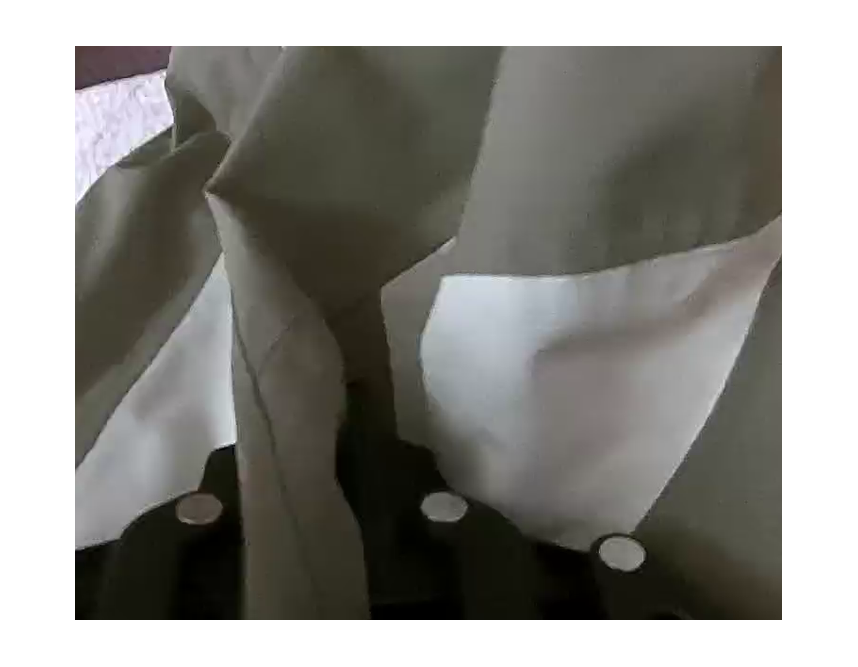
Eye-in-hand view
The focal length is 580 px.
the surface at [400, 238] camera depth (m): 0.155
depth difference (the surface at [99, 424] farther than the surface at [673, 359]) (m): 0.049
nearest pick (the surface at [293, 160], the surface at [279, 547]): surface at [279, 547]
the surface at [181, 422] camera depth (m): 0.153
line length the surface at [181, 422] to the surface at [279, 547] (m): 0.091
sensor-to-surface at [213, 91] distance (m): 0.233
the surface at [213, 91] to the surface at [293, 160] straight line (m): 0.125
